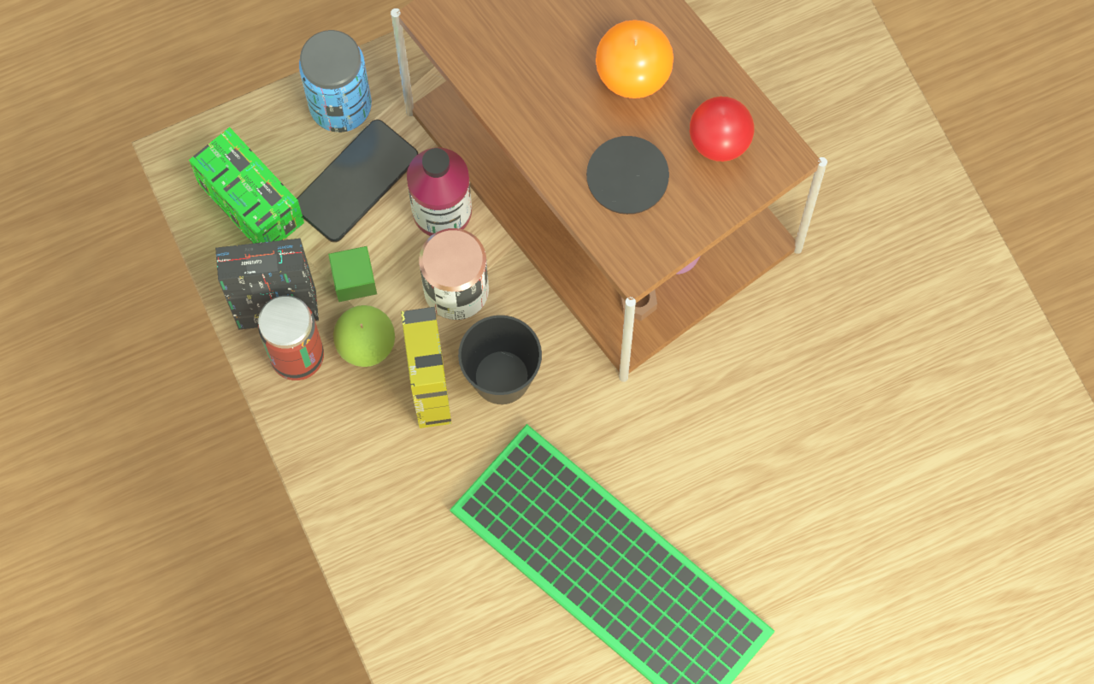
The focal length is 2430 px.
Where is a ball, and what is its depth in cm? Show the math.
Pixel: (721, 128)
Opposite edges: (690, 129), (754, 129)
Apparent size = 754 - 690 = 64 px
Actual size ≈ 6.5 cm
Depth = focal length × actual size / apparent size = 2430 × 6.5 / 64 = 246.8 cm
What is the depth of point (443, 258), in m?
2.673
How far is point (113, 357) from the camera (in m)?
3.492
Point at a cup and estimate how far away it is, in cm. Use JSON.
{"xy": [500, 357], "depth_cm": 275.0}
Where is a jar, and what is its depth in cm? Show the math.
Pixel: (291, 338)
Opposite edges: (265, 347), (316, 328)
Apparent size = √((316 - 265)² + (347 - 328)²) = 54 px
Actual size ≈ 5.9 cm
Depth = focal length × actual size / apparent size = 2430 × 5.9 / 54 = 265.5 cm
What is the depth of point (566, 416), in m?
2.733
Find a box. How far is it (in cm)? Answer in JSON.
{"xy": [426, 367], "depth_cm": 257.6}
